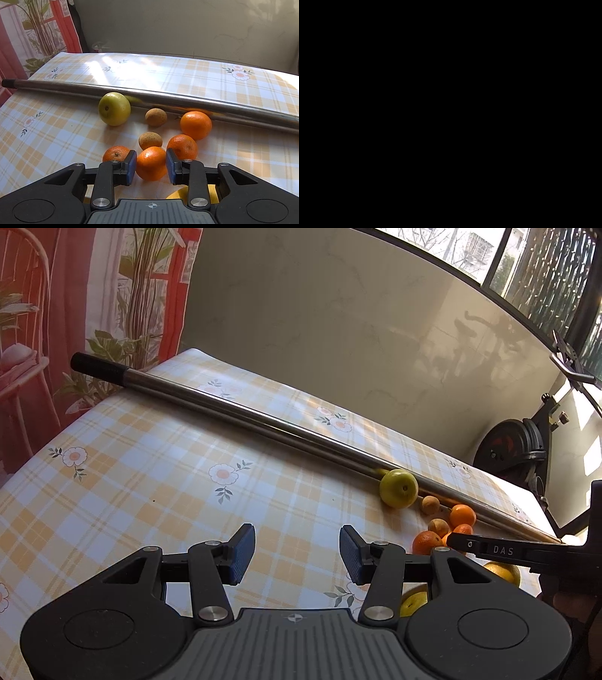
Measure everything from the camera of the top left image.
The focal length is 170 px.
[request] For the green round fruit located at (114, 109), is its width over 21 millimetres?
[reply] Yes
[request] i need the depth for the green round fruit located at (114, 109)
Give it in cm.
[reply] 23.7 centimetres or so.
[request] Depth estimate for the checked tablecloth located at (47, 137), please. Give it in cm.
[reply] Approximately 26.3 centimetres.
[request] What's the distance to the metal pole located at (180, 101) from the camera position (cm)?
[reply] It's about 24.6 centimetres away.
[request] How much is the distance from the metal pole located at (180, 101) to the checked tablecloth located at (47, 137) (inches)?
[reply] 9.6 inches
